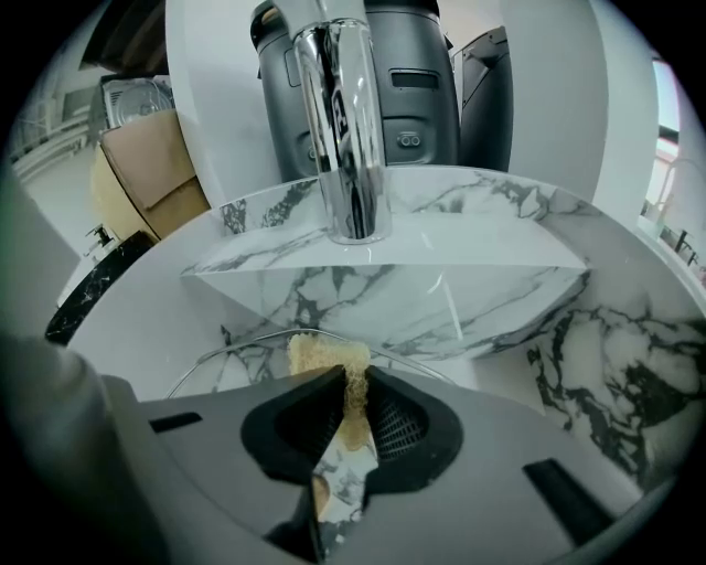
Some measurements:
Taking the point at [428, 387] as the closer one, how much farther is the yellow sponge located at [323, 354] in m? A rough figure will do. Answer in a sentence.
That's about 0.04 metres.
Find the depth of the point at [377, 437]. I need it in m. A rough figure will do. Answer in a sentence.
I'd estimate 0.09 metres.
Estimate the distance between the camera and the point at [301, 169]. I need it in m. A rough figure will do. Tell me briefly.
Approximately 0.40 metres.
